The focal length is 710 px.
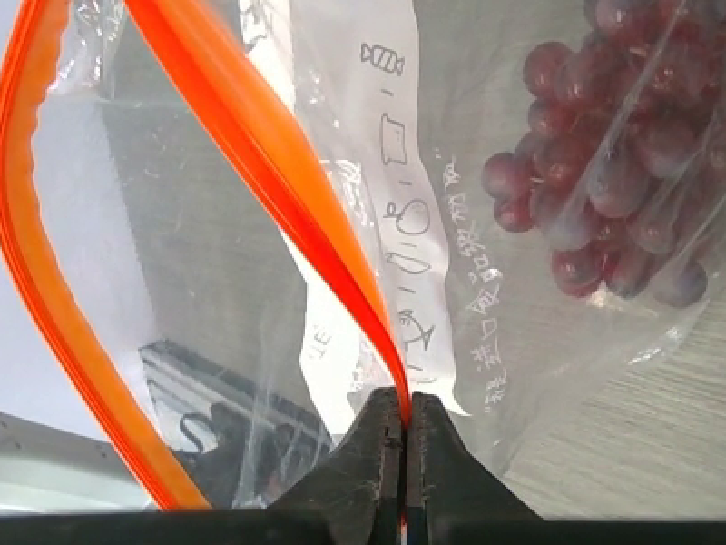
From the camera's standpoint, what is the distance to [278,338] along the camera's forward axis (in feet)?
2.090

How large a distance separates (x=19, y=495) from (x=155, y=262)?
366 mm

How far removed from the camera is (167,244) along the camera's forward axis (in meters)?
0.777

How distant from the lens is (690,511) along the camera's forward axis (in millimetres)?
333

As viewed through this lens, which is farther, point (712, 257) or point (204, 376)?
point (204, 376)

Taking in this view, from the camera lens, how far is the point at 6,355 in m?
0.859

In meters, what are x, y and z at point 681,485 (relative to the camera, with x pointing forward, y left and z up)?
(0.334, -0.158, -0.106)

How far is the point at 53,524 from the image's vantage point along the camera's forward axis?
36mm

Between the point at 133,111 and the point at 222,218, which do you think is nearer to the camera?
the point at 222,218

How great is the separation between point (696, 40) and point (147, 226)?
0.662m

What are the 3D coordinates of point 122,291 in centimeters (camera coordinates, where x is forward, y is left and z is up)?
(92.9, 30.4, -2.6)

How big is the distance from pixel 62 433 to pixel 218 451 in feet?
0.761

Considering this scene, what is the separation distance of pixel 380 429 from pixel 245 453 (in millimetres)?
634

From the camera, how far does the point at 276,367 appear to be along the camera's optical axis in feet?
2.151

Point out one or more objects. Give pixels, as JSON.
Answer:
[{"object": "orange-red zipper strip", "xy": [202, 84]}]

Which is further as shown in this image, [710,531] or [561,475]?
[561,475]

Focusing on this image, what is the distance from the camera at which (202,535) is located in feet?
0.115

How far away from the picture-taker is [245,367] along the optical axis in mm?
711
